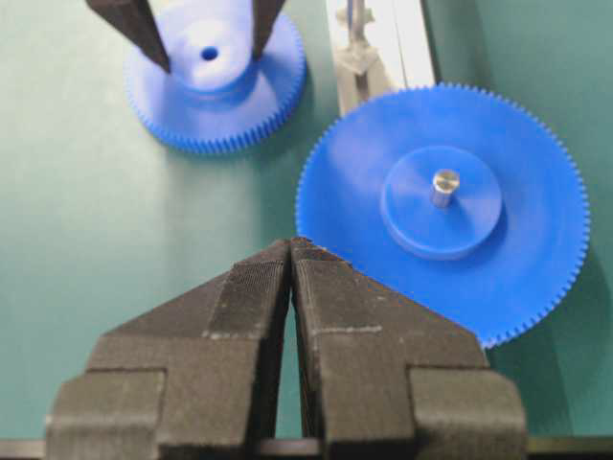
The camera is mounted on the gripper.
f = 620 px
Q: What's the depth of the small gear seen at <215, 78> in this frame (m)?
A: That's 0.389 metres.
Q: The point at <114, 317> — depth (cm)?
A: 36.6 centimetres.
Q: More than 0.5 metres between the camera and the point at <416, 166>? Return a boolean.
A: False
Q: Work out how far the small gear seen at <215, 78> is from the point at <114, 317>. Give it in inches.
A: ~6.3 inches
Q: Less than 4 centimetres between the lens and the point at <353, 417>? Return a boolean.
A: False
